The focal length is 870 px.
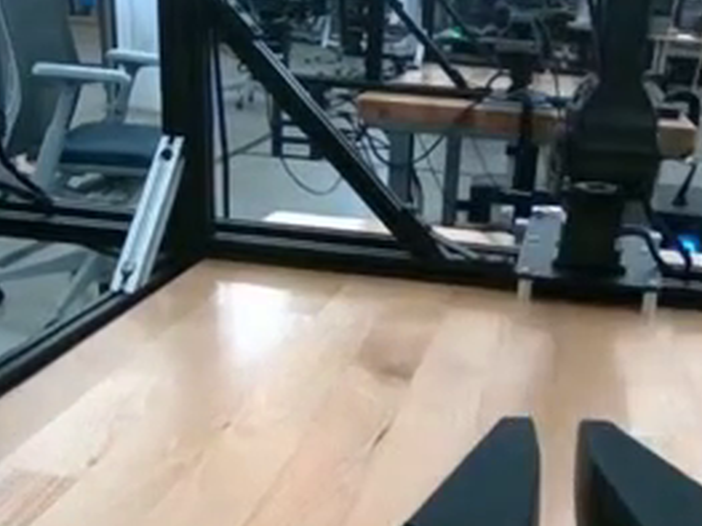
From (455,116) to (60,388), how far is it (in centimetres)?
154.0

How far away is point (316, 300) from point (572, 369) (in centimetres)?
22.5

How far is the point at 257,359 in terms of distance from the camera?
0.603m

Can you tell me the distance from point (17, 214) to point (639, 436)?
2.063 ft

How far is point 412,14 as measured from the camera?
257.6 cm

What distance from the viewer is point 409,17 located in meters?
2.398

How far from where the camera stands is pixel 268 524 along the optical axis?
41.6 centimetres

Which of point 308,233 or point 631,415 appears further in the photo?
point 308,233

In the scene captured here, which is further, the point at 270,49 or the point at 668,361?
the point at 270,49

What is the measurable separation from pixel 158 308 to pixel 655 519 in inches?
25.47

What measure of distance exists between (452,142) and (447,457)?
1854mm

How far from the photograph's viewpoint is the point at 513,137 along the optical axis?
196.4cm

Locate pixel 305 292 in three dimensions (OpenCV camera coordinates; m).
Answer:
(-0.035, 0.025, 0.739)

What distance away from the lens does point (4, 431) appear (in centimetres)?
50.5

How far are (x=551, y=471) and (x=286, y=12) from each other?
204.1 centimetres

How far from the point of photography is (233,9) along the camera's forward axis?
2.535 feet

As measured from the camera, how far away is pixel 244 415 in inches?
20.60

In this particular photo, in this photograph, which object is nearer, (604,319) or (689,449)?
(689,449)

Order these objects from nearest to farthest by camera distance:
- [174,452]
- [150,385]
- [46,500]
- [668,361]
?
[46,500] → [174,452] → [150,385] → [668,361]

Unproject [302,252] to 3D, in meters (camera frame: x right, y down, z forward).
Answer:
(-0.041, -0.009, 0.809)

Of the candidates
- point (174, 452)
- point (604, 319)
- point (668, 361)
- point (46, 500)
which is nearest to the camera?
point (46, 500)

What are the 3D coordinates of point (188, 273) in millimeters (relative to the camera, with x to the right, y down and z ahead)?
(-137, 11, 779)

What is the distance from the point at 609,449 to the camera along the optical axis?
91 millimetres
